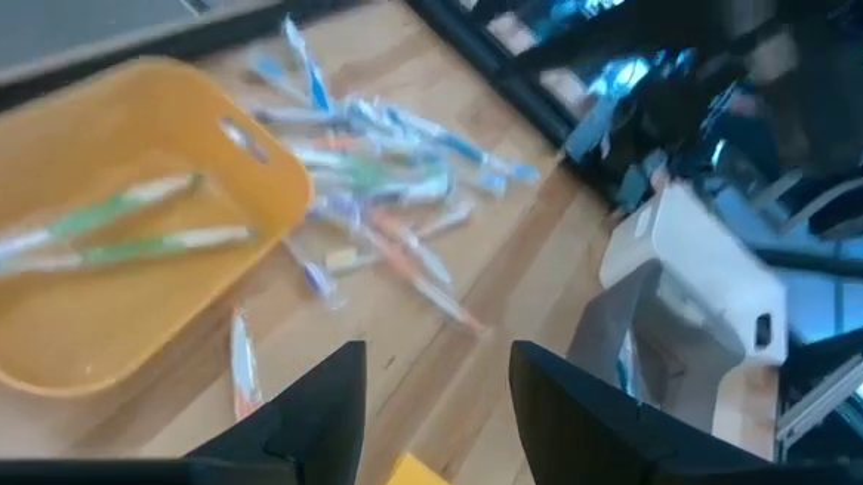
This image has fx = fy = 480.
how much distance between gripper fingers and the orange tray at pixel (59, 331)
28cm
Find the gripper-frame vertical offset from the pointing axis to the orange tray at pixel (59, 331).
down by 8cm
